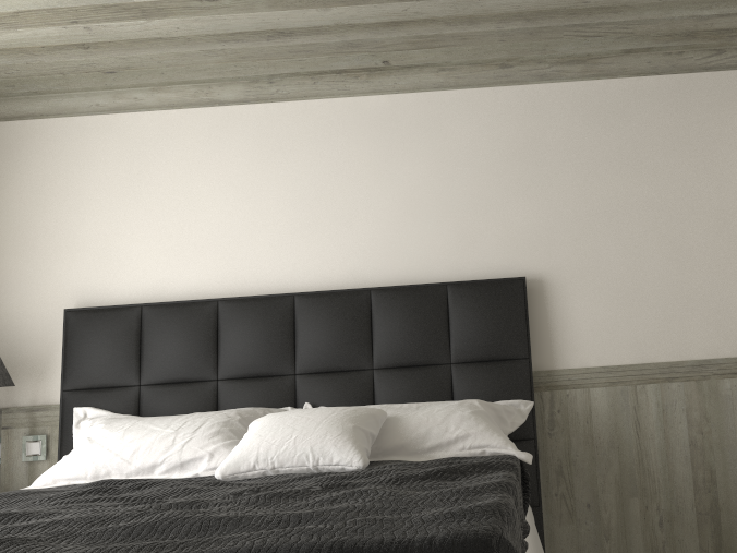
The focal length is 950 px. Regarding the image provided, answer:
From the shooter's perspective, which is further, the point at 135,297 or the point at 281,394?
the point at 135,297

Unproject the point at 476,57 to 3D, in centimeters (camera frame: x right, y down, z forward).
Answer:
(57, -115, 493)

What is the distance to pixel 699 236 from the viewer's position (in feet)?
15.9

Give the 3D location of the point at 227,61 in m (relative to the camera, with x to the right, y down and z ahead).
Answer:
(-0.71, -1.09, 4.94)

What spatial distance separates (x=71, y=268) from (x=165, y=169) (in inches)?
28.2

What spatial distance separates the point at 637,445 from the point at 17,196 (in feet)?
11.7

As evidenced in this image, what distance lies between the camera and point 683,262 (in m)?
4.86

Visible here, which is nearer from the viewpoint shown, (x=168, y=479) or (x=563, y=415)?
(x=168, y=479)

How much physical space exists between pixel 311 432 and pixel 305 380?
0.93 meters

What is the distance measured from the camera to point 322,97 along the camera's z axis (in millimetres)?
5275

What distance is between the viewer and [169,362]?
512 cm

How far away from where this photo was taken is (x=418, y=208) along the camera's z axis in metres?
5.13

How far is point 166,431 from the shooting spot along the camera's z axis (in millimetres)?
4594

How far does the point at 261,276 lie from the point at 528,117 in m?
1.67

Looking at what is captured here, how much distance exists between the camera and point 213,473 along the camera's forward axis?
4.43 meters

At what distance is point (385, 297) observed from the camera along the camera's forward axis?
16.4 feet

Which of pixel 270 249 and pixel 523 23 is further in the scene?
pixel 270 249

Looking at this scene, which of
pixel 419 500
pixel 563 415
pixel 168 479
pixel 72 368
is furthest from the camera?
pixel 72 368

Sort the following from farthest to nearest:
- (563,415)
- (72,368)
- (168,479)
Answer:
(72,368), (563,415), (168,479)

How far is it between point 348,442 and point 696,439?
1900mm

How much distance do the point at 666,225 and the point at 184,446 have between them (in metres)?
2.62

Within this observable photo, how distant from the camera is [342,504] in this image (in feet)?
9.29

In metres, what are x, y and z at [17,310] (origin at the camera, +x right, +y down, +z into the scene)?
(-1.83, 0.17, 5.43)
